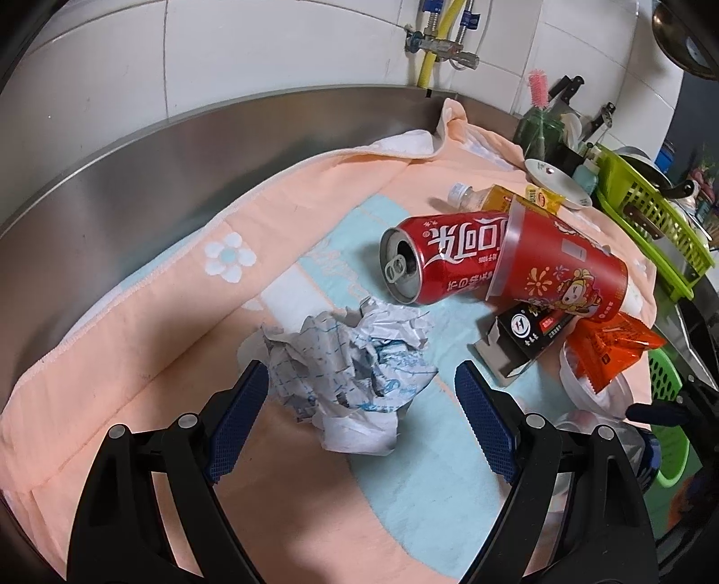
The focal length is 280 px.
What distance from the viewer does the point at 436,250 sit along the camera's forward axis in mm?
168

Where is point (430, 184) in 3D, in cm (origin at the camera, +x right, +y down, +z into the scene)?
(9.4, -14.5, 35.4)

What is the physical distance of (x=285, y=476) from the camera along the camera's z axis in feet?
0.389

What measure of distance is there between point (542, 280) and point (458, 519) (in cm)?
16.7

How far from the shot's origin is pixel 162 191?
159 mm

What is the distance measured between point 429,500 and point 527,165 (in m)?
0.625

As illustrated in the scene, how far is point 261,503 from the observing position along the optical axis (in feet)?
0.345

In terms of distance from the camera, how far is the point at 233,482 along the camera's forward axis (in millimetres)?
109

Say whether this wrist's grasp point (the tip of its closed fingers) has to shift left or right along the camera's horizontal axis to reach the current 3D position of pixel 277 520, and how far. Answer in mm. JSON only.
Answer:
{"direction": "left", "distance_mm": 43}

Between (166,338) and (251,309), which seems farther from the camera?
(251,309)

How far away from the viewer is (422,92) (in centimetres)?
40.1

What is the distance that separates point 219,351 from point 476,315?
0.641ft

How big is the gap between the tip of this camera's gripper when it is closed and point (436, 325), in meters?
0.091

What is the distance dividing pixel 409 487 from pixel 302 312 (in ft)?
0.440

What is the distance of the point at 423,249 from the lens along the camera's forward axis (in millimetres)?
167

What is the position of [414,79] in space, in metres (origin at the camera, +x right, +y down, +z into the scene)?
(0.096, -0.385, 0.392)

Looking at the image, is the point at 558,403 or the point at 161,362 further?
the point at 558,403

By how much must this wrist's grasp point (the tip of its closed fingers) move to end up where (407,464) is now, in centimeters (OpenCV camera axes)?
(2.6, 6.4, 0.3)

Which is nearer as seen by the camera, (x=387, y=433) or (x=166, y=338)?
(x=387, y=433)

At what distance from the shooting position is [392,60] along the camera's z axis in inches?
12.45

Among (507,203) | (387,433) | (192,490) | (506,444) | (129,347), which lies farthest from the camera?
(507,203)

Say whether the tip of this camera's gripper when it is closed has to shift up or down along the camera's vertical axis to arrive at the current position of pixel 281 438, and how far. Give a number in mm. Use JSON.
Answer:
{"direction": "down", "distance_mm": 47}

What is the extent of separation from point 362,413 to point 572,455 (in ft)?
0.242

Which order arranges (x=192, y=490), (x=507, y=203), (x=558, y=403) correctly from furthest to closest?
(x=507, y=203) → (x=558, y=403) → (x=192, y=490)

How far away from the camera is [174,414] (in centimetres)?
12.4

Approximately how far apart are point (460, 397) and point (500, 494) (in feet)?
0.312

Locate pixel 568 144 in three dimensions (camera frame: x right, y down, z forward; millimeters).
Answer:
(546, -384, 504)
